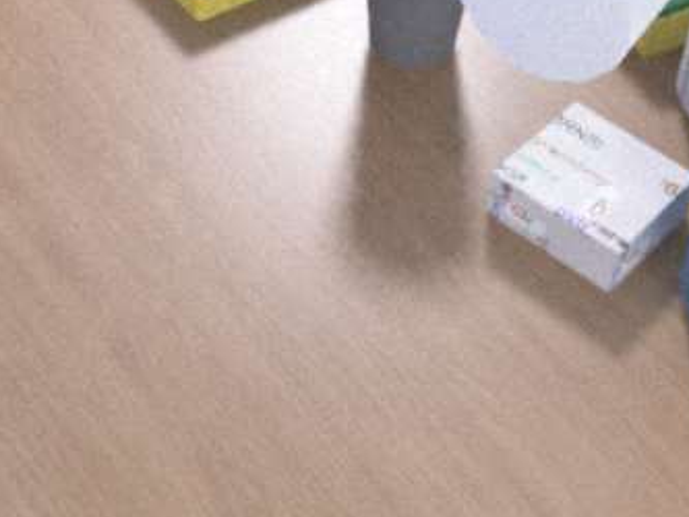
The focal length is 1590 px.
Tell me by how much the spot at pixel (x=396, y=65) is farther from the camera than the spot at pixel (x=547, y=11). [metres] Roughly is fine. Leave out the unit.
Answer:
0.35
Estimate depth: the spot at pixel (x=106, y=462). [metres] Roughly is fine. Leave out the unit.
Answer:
0.72
If you measured straight from the spot at pixel (x=671, y=389) to the box at pixel (x=590, y=195) with a ruler, what would you get (metres)? Roughly is fine. Leave out the unit.
Answer:
0.11
Determine the distance from the spot at pixel (x=172, y=245) to the spot at pixel (x=613, y=156). [metres] Roughly is fine. Leave out the unit.
Answer:
0.23
